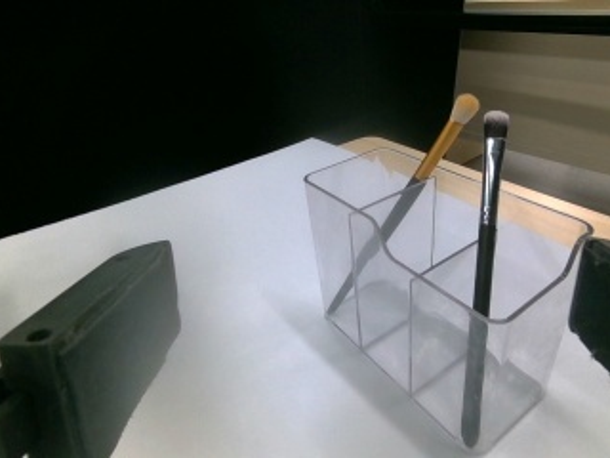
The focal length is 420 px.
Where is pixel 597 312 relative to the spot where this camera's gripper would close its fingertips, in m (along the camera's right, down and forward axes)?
(0.039, 0.010, -0.036)

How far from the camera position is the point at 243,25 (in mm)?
843

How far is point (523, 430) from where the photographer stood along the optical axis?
0.624 feet

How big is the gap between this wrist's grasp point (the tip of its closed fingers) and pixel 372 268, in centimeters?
8.5

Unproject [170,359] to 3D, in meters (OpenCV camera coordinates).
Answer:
(-0.082, 0.080, 0.261)

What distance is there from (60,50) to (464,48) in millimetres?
1268

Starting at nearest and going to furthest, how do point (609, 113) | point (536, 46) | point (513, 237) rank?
1. point (513, 237)
2. point (609, 113)
3. point (536, 46)

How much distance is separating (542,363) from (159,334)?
172 mm

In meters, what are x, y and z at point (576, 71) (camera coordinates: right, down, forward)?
(0.816, -0.473, 1.176)

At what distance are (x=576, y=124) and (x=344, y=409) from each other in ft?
4.548

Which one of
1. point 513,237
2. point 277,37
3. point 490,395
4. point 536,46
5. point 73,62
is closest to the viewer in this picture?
point 490,395

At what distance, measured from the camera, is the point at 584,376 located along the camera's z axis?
8.15 inches

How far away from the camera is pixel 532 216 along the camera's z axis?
174mm

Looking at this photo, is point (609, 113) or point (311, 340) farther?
point (609, 113)

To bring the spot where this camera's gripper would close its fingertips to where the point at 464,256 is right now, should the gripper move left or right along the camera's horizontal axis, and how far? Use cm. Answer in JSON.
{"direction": "right", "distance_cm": 5.6}

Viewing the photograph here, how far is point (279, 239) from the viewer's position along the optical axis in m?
0.362

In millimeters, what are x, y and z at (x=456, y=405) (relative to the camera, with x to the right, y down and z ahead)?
(67, 78, 179)

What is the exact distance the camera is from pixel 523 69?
129.9cm

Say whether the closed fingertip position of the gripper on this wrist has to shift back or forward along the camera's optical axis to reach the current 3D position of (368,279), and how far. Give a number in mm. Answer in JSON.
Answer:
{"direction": "forward", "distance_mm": 90}

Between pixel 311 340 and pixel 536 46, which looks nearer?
pixel 311 340

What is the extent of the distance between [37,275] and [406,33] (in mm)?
1076

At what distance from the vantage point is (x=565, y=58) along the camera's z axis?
1187 mm

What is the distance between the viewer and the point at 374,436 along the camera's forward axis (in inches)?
7.88

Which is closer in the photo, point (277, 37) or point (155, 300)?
point (155, 300)

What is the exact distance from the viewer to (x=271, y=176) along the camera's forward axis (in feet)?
1.562

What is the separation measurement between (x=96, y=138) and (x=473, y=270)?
2.358 ft

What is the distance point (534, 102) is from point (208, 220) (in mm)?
1310
